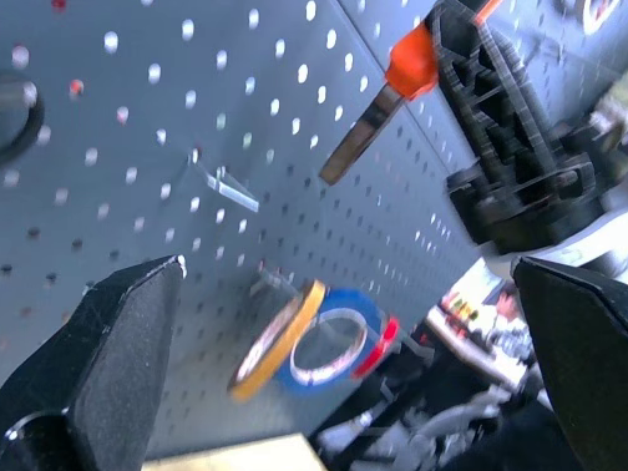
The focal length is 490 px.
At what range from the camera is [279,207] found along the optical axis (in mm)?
348

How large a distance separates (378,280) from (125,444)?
47.5cm

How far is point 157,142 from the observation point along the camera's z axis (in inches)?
9.75

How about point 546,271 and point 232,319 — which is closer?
point 546,271

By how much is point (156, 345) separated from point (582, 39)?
551mm

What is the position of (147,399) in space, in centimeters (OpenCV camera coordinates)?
(-2.9, 2.9, 8.5)

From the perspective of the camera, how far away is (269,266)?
15.03 inches

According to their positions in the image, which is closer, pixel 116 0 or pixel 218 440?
pixel 116 0

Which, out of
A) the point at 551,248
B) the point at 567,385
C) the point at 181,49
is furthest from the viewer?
the point at 181,49

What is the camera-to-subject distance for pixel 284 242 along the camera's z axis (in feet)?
1.237

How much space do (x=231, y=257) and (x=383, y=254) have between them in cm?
21.1

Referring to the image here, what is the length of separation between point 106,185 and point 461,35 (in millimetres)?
175

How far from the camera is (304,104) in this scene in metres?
0.302

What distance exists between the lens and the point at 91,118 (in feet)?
0.707

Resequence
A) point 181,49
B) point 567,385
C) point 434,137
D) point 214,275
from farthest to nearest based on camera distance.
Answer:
1. point 434,137
2. point 214,275
3. point 181,49
4. point 567,385

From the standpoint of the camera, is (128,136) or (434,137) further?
(434,137)

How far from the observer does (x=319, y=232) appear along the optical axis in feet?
1.326

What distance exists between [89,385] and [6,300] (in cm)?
22.4

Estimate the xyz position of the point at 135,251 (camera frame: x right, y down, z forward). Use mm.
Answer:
(-103, 9, 281)

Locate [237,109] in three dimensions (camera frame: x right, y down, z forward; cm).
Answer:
(-4.2, -6.9, 26.9)

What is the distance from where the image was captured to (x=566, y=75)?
0.528m

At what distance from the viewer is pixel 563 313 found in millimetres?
90

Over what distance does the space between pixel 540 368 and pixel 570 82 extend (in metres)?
0.551
